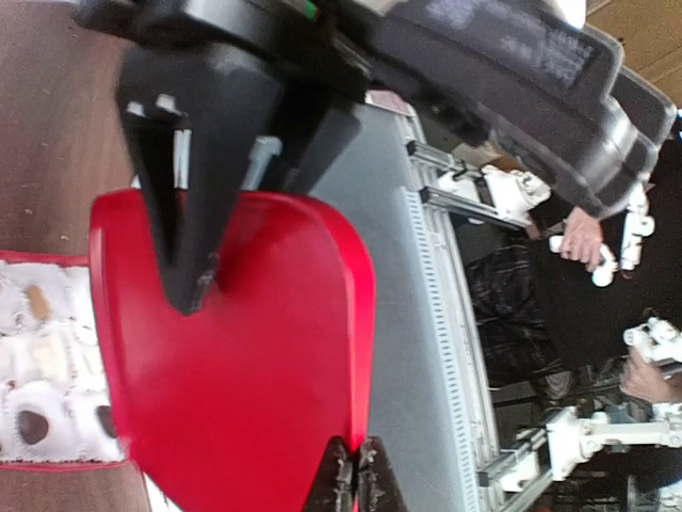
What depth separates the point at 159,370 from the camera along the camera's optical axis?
6.91 inches

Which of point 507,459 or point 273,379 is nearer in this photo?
point 273,379

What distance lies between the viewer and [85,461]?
22.9 centimetres

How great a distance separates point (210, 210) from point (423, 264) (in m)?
0.559

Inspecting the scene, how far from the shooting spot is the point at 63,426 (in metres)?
0.232

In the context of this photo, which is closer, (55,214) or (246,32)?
(246,32)

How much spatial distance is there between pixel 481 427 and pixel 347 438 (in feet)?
1.973

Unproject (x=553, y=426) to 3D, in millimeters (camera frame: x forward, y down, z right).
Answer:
(679, 366, 466)

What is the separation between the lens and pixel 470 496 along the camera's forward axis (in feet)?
1.674

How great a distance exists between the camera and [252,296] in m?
0.112

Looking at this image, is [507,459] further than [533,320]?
No

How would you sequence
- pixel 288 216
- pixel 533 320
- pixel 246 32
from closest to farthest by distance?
pixel 246 32 < pixel 288 216 < pixel 533 320

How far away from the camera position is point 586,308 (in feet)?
2.390

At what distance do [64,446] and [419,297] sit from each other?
20.80 inches

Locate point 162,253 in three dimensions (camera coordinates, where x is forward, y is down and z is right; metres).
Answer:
(0.104, -0.004, -0.060)

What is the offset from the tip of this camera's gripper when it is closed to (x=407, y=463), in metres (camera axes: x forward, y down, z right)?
(0.367, 0.230, 0.081)

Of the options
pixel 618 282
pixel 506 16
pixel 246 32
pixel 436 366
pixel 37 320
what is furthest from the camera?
pixel 618 282

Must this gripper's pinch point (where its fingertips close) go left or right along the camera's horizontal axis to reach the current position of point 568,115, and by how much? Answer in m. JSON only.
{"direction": "right", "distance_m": 0.028}

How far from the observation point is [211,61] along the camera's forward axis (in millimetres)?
61

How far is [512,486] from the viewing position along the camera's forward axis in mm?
551

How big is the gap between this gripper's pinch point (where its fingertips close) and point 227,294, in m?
0.067

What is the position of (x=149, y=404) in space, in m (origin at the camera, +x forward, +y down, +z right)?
(0.199, 0.091, -0.132)

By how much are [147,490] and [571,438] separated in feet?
2.673

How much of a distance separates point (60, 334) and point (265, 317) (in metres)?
0.291

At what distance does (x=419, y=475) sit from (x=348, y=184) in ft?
1.531

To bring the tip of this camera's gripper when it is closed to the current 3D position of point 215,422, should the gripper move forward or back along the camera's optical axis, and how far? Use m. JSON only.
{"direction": "forward", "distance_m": 0.050}

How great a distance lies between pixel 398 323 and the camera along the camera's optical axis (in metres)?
0.536
